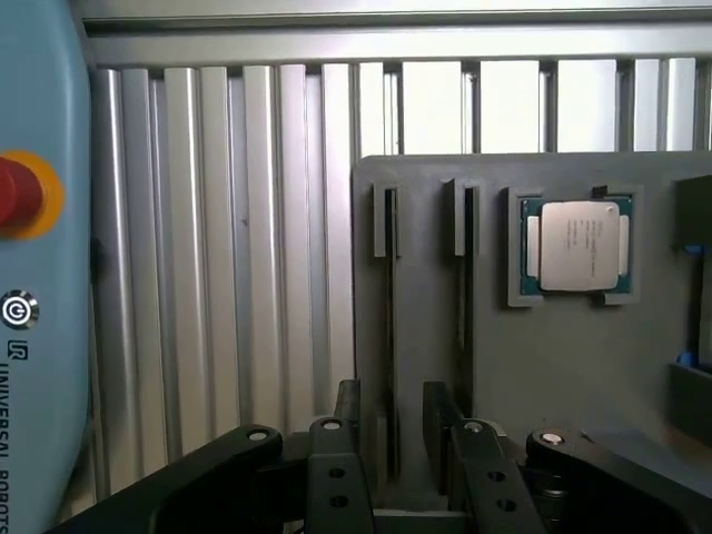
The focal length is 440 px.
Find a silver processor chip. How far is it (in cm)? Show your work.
Location: (580, 250)
Endpoints: (580, 201), (580, 290)
Size in the image = 290 − 201 = 89 px
Physical size ≈ 4.2 cm
Distance = focal length × physical size / size in the image = 440 × 4.2 / 89 = 20.8 cm
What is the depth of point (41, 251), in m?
0.19
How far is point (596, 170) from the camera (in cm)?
21.9
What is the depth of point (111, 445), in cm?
23.7
